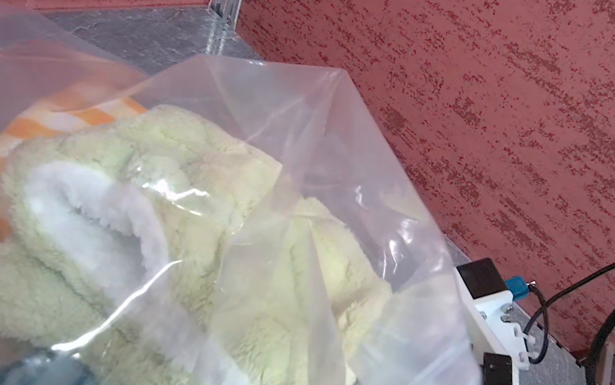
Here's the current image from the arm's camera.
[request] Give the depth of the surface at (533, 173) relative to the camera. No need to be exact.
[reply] 474 mm.
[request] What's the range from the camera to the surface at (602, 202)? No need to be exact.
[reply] 435 mm.
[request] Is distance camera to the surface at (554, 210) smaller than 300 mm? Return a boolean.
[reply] False
